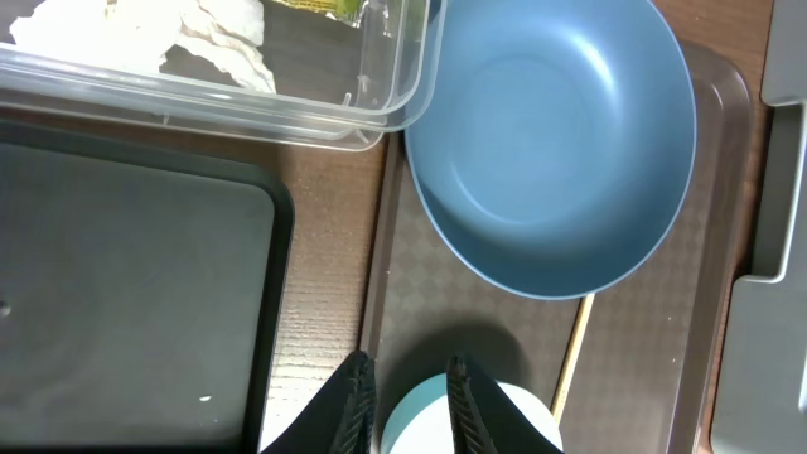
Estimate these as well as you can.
**For the next grasp on the brown tray located at (438,313), shift left or shift right?**
right

